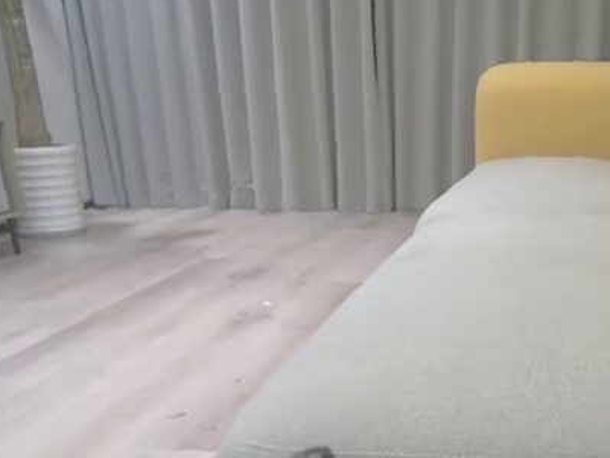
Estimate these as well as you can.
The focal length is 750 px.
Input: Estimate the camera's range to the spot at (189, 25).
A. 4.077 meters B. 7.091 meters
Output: A.
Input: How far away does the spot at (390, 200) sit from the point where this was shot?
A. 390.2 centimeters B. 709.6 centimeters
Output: A.
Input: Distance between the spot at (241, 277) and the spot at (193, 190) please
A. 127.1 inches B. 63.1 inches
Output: B.
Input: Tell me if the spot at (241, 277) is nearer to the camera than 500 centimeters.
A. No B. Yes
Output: B.
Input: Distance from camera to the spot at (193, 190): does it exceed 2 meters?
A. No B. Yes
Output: B.
